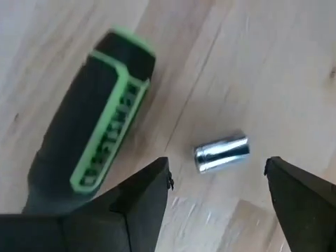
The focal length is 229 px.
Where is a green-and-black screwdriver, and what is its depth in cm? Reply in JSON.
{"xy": [93, 151], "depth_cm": 9.1}
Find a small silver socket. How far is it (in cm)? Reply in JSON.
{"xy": [220, 154], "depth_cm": 12.1}
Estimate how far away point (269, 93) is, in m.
0.13
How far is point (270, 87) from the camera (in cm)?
13.2
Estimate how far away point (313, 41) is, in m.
0.14
